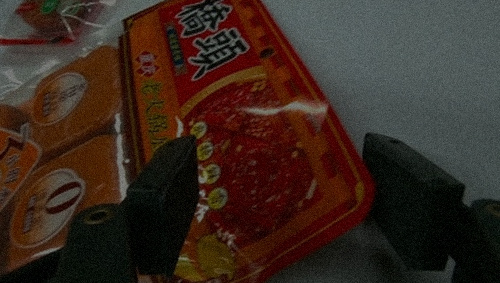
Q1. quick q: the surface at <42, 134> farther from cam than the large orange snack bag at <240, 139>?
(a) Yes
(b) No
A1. (a)

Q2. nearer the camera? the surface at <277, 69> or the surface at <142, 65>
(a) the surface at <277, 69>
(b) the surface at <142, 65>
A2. (a)

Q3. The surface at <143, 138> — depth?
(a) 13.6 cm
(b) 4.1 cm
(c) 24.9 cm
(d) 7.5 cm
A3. (a)

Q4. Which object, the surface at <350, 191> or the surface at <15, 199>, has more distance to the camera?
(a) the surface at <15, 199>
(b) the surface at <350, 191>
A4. (a)

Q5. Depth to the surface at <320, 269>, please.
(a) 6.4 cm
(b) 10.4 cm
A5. (b)

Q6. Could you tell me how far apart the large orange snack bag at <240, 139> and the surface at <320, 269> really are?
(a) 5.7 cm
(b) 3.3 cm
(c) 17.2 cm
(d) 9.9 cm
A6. (a)

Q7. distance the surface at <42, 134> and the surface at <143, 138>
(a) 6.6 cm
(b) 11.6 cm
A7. (a)

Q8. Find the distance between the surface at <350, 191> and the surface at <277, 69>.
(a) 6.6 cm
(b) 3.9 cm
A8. (a)

